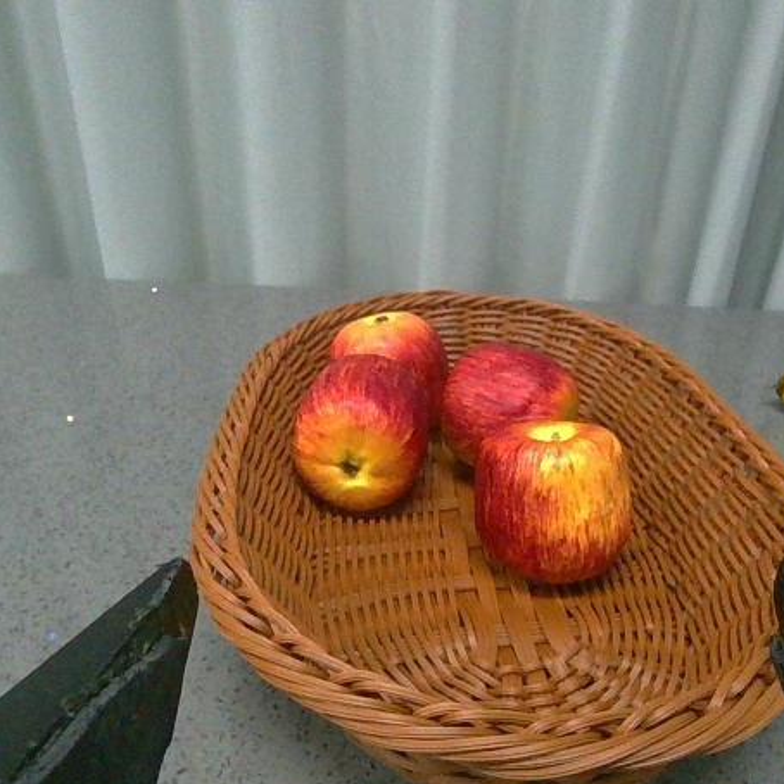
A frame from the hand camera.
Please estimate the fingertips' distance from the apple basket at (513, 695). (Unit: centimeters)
16.8 cm.
